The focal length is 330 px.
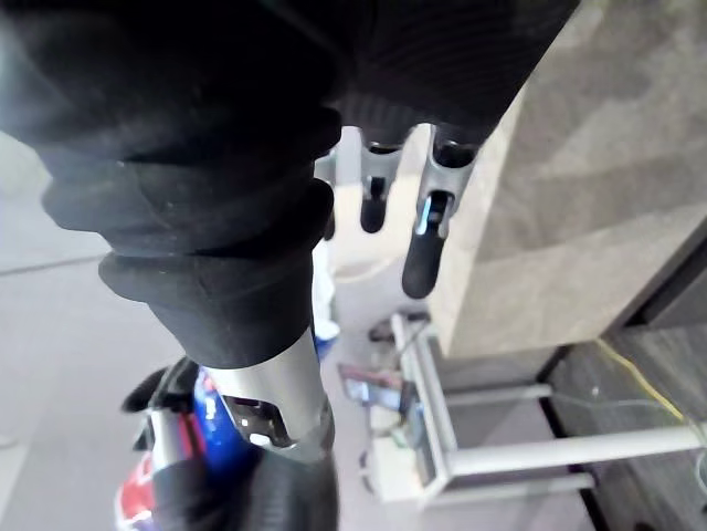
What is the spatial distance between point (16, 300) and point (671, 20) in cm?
137.6

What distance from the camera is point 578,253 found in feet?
0.700

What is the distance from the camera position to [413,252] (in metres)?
0.153

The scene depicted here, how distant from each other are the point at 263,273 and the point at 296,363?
0.044 metres

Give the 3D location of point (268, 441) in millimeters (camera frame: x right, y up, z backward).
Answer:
(-27, -58, -119)

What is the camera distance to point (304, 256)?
2.68 inches

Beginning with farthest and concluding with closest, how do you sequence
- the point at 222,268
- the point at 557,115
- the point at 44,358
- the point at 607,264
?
1. the point at 44,358
2. the point at 607,264
3. the point at 557,115
4. the point at 222,268

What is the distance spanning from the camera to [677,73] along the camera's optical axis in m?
0.131

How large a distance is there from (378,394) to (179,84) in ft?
3.725

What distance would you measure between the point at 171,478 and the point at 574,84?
0.236m

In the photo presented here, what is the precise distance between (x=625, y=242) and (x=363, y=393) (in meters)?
1.007

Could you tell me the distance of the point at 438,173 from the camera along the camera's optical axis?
11.3 centimetres

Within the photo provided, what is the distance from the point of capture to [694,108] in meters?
0.144

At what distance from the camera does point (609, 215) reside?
0.623 feet

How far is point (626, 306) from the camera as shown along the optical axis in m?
0.271

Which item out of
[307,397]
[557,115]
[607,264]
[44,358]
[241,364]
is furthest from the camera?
[44,358]

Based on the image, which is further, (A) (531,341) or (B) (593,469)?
(B) (593,469)

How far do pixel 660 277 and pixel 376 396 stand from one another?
972 mm

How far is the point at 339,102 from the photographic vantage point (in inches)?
2.53

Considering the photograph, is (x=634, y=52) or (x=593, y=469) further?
(x=593, y=469)

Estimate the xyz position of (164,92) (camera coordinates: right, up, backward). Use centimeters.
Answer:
(-2.3, 2.3, -4.1)

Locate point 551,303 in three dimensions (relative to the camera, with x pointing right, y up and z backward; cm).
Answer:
(15.7, -1.8, -25.6)

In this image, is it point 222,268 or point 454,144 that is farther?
point 454,144
